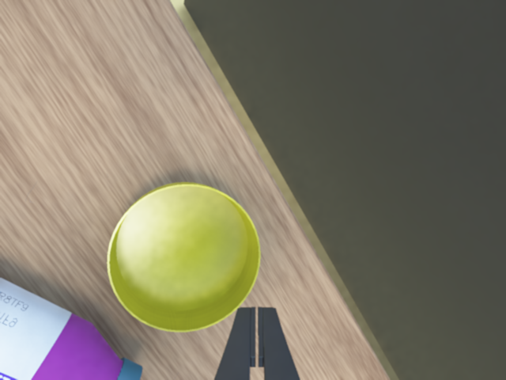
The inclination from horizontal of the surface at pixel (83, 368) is 37 deg.
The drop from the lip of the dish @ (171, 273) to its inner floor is 28 mm.
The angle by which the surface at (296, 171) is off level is 90 deg.
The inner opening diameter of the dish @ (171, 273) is 90 mm.
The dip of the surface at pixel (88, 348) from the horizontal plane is 60 deg.
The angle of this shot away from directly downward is 15 deg.
